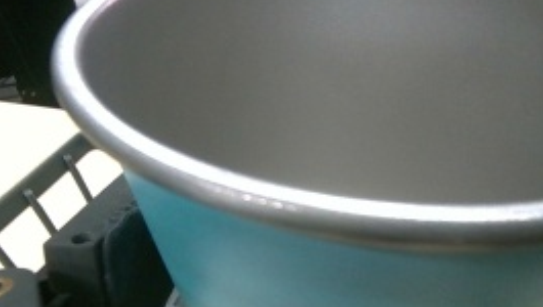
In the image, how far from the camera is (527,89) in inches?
3.12

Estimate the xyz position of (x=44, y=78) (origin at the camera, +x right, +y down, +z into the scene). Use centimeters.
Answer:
(-69.2, -23.1, 143.2)

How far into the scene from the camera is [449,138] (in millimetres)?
94

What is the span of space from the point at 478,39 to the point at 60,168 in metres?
0.162

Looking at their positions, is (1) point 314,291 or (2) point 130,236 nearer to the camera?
(1) point 314,291

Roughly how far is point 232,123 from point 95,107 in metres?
0.047

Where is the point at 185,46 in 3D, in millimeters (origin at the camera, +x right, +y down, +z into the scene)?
(-15, -19, 80)

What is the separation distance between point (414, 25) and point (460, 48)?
1.0 centimetres

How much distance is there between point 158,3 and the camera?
74 millimetres

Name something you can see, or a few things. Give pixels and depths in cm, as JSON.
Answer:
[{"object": "empty teal cup", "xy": [373, 209], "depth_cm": 3.5}]

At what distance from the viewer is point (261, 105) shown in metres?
0.095

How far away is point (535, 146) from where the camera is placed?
8.0 cm

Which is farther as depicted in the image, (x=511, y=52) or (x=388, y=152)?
(x=388, y=152)

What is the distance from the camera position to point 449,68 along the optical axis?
0.089m

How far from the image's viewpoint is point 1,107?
1.399 ft

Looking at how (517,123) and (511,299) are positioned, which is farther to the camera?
(517,123)

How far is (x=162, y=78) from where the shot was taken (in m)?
0.077

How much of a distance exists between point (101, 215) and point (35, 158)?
12.81 inches
